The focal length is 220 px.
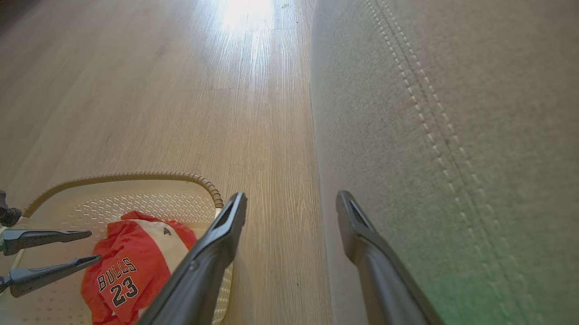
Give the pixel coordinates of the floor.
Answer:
(181, 90)

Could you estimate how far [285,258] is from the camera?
39.5cm

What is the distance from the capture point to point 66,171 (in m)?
0.511

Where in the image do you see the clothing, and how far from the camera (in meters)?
(131, 257), 0.340 meters

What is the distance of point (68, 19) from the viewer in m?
0.938

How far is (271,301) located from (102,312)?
25.0 cm

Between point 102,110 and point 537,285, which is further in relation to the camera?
point 102,110

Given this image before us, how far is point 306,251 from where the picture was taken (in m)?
0.400

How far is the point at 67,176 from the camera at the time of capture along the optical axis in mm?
502

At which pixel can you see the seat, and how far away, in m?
[429, 136], 0.117 m

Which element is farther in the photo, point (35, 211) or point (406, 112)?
point (35, 211)

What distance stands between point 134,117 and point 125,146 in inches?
3.68

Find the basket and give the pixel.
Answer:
(136, 174)

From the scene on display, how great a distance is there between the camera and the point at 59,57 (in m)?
0.778

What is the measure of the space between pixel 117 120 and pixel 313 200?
21.72 inches

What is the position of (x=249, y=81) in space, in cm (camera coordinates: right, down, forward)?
(-11.2, -23.0, 63.6)

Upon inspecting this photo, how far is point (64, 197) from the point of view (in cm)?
29.9

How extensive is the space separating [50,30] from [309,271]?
1.388 meters

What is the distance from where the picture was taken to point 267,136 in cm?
53.6

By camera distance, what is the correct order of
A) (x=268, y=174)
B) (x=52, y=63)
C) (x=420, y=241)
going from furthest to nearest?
1. (x=52, y=63)
2. (x=268, y=174)
3. (x=420, y=241)

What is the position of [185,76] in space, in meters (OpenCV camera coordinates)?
(-0.307, -0.256, 0.660)
